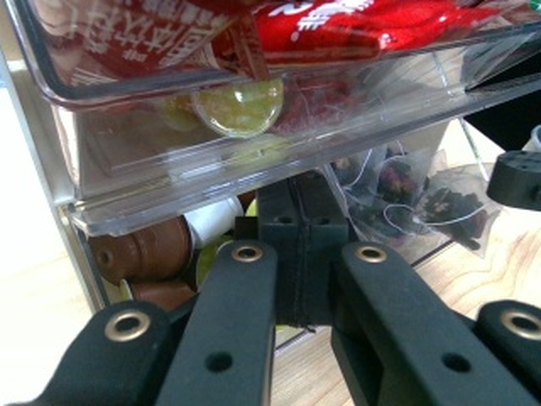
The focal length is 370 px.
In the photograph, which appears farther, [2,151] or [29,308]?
[2,151]

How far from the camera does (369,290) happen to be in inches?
2.61

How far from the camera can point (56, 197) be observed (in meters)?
0.13

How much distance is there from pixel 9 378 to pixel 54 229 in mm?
100

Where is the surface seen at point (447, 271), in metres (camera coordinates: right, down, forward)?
(0.151, 0.059, 0.316)

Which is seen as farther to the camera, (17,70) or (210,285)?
(17,70)

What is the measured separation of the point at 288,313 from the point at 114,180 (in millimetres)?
84

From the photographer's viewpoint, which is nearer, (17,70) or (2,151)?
(17,70)

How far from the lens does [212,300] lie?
0.209ft

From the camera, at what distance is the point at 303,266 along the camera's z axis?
8.9cm

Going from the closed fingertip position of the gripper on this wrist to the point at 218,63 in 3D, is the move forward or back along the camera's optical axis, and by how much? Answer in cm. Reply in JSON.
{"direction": "back", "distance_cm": 5.4}

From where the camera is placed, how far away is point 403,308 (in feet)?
0.20

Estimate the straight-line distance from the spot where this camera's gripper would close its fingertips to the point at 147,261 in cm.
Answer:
9.3

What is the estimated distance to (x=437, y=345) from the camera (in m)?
0.05

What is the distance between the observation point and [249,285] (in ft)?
0.22

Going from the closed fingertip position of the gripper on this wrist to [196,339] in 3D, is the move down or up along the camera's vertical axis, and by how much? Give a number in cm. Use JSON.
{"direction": "down", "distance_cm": 1.8}

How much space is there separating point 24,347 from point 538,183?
28.7 cm

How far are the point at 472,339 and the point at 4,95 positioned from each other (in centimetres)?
40.8

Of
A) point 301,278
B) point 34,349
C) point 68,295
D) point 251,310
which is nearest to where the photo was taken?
point 251,310

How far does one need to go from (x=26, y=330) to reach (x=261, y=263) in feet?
0.69

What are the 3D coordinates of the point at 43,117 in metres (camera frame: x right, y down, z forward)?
(-0.069, -0.026, 0.110)

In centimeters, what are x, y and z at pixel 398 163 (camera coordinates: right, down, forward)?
(9.3, -2.9, 26.9)

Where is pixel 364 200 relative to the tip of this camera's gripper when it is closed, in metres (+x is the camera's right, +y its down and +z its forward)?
(0.057, -0.004, 0.143)

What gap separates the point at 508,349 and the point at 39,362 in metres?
0.24

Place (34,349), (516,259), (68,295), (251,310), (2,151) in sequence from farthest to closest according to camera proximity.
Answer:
(516,259), (2,151), (68,295), (34,349), (251,310)

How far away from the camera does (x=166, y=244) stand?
0.18 metres

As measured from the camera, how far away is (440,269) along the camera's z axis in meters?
0.32
